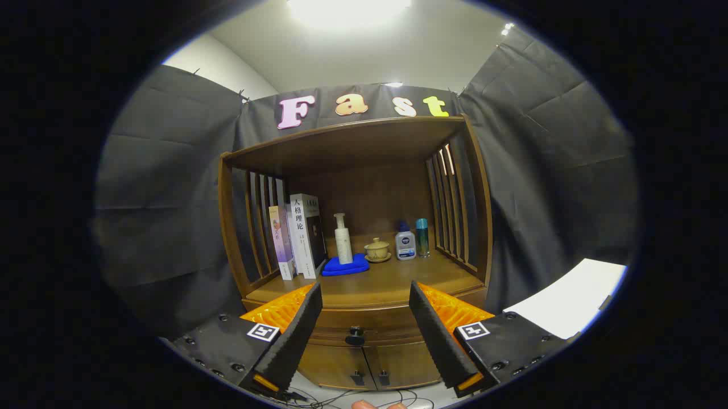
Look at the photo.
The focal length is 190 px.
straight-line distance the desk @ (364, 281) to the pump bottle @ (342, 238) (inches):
7.2
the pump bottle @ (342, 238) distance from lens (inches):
22.7
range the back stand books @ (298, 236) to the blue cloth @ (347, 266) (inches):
6.7
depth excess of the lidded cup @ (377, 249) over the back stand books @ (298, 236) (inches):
3.7
